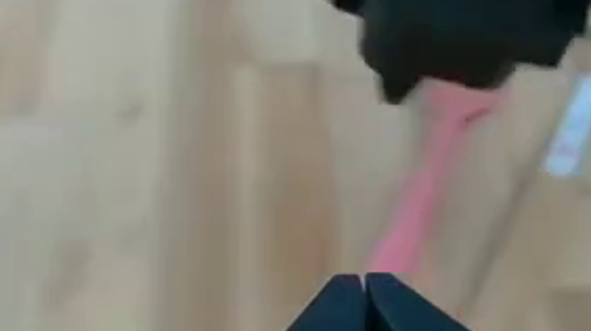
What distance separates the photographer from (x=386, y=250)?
0.304 m

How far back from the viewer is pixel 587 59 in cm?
37.0

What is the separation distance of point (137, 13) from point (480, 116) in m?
0.207

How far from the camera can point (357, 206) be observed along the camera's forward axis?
31.8 centimetres

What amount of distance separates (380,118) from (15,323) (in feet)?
0.646

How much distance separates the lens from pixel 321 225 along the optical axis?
313mm

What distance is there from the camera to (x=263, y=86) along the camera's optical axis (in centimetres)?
36.5

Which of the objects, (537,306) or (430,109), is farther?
(430,109)

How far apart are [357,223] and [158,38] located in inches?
6.48

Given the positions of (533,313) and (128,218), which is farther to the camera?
(128,218)

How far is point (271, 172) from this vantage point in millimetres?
331

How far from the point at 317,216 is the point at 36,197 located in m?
0.135

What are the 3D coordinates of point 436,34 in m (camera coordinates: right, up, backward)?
(0.038, 0.035, -0.184)

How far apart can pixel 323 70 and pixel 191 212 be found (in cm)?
11.1

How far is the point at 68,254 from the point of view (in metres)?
0.308

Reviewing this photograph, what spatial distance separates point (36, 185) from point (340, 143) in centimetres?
15.0

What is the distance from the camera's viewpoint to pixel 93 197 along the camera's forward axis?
0.326 m

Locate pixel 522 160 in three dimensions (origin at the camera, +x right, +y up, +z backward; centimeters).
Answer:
(11.1, 0.2, -33.0)

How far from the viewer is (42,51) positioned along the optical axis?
387mm

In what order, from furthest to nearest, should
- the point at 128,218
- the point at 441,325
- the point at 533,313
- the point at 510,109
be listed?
the point at 510,109 > the point at 128,218 > the point at 533,313 > the point at 441,325

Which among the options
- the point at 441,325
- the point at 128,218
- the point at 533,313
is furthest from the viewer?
the point at 128,218

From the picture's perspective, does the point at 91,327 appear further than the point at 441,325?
Yes

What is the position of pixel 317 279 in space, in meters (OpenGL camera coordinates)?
(0.010, -0.050, -0.296)
